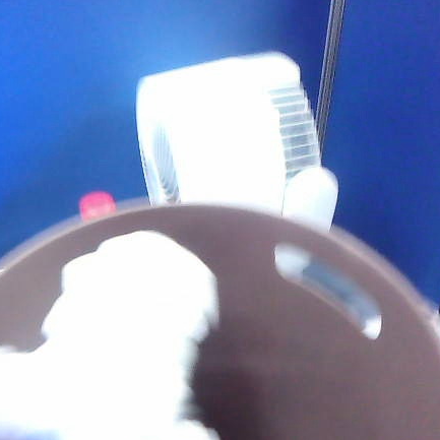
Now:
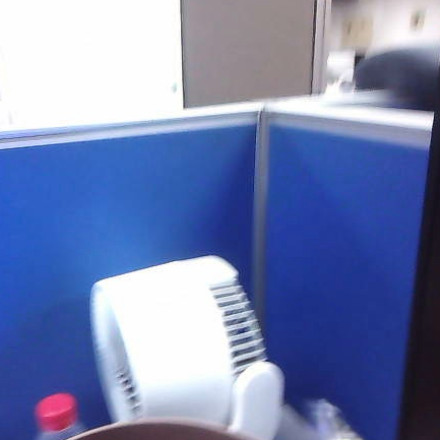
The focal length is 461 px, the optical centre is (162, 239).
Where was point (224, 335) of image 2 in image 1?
[278, 137]
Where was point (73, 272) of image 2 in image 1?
[118, 74]
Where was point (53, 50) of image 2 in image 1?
out of view
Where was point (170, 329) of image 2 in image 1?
[219, 128]
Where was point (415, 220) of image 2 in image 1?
out of view
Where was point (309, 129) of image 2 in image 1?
out of view
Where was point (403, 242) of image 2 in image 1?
out of view
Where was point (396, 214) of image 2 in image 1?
out of view
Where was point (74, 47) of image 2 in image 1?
out of view
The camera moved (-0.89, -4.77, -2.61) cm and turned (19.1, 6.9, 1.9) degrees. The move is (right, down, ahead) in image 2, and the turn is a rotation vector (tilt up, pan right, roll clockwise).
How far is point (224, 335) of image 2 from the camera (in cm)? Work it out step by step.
Match in image 1: (278, 137)
Lens distortion: small
Without the rotation = (278, 137) rotated by (-19.1, -6.9, -1.9) degrees = (218, 290)
Shift in y = 290 − 335 = -45 px
Pixels from centre = 290 − 239 = 51 px
Depth = (focal length × move down − pixels from centre × move ahead) ÷ shift = (461 × (-4.77) − 51 × (-2.61)) ÷ (-45) = (-2198.97 − (-133.11)) ÷ (-45) = -2065.86 ÷ (-45) = 45.9 cm
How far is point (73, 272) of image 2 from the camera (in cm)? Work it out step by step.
Match in image 1: (118, 74)
Lens distortion: small
Without the rotation = (118, 74) rotated by (-19.1, -6.9, -1.9) degrees = (62, 235)
Shift in y = 235 − 272 = -37 px
Pixels from centre = 235 − 239 = -4 px
Depth = (focal length × move down − pixels from centre × move ahead) ÷ shift = (461 × (-4.77) − (-4) × (-2.61)) ÷ (-37) = (-2198.97 − 10.44) ÷ (-37) = -2209.41 ÷ (-37) = 59.7 cm
